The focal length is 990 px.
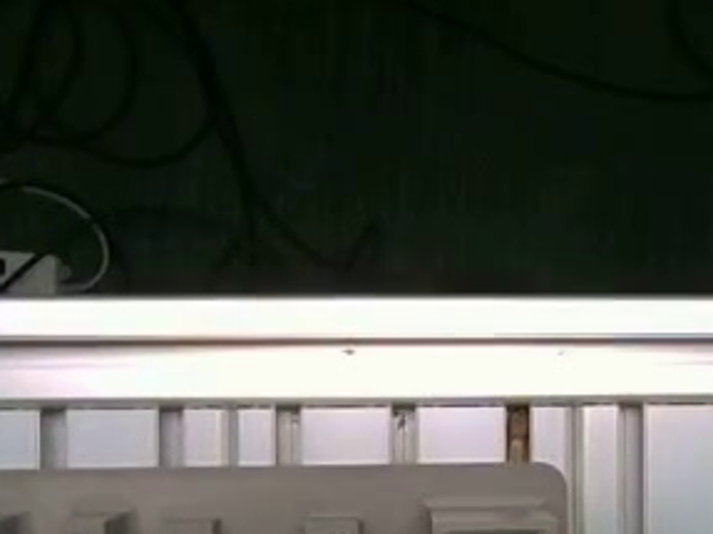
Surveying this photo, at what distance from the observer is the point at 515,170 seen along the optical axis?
1.202 meters

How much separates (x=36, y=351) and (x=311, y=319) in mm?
94

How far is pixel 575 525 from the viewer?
330mm

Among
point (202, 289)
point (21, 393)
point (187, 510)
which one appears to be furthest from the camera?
point (202, 289)

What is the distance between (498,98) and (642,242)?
0.247 m

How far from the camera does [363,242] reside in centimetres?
120.4

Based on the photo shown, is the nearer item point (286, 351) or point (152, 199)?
point (286, 351)

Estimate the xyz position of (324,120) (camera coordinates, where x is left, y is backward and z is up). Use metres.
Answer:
(0.035, -1.228, 0.172)

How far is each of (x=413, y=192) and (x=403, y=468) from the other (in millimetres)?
893

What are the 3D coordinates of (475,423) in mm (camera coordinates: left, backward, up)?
(-41, -337, -54)

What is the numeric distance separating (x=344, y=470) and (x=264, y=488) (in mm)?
27

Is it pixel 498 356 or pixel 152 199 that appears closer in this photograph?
pixel 498 356

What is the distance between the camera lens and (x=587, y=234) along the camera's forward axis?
118.5 cm

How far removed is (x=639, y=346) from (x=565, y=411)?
0.035m

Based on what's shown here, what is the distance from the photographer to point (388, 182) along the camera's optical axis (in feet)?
3.975

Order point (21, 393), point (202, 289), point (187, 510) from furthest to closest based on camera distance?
point (202, 289) > point (21, 393) > point (187, 510)

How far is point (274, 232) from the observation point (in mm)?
1215

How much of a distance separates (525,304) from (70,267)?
97.3 centimetres

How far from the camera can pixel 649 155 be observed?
1.192 meters

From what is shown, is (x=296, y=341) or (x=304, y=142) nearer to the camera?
(x=296, y=341)

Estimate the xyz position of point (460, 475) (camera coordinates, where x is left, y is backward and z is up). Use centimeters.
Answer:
(-3.5, -32.7, -7.1)

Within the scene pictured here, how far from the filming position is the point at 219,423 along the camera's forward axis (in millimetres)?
343

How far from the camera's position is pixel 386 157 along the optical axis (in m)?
1.216
